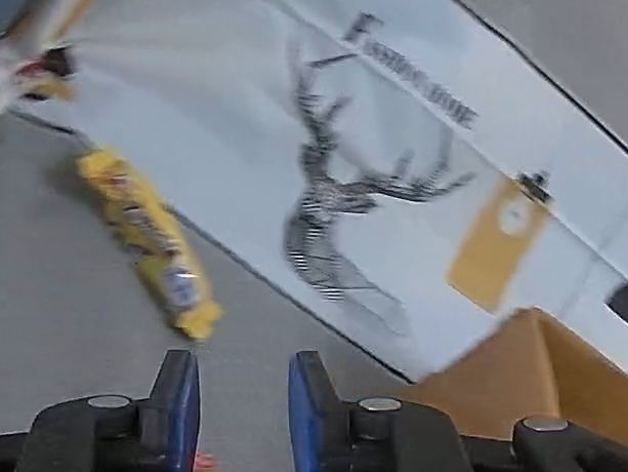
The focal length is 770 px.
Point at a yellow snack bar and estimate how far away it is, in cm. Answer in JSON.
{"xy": [136, 214], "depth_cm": 41.4}
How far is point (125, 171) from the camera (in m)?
0.422
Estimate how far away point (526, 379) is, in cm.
37.9
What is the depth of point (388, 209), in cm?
61.7
